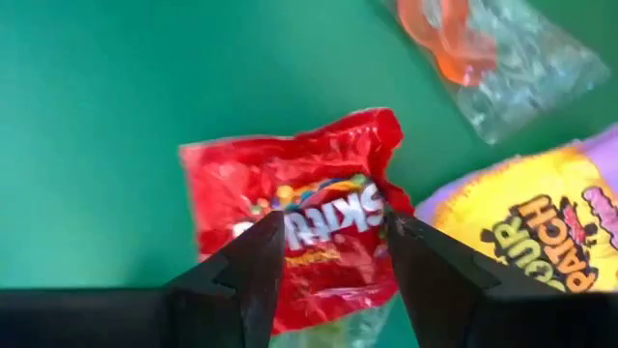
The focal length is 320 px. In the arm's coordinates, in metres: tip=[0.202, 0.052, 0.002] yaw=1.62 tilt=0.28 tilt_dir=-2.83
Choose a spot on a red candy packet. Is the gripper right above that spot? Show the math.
Red candy packet: pixel (300, 222)
Spot straight below the gripper: (339, 225)
Error right in the image ≈ -0.013 m
Error up in the image ≈ 0.001 m
Image right, in the arm's axes = (cos(yaw), sin(yaw)) = (cos(1.62), sin(1.62)) = (-0.049, 0.999)
Image up, in the arm's axes = (-sin(yaw), cos(yaw)) = (-0.999, -0.049)
Move = error right * image right + error up * image up = -0.013 * (-0.049, 0.999) + 0.001 * (-0.999, -0.049) = (0.000, -0.013) m
Goal = tip + move = (0.202, 0.052) + (0.000, -0.013) = (0.202, 0.039) m
Length of the move = sqrt(0.000^2 + (-0.013)^2) = 0.013 m
Lined up (within 0.02 m)? 0.013 < 0.02, so yes
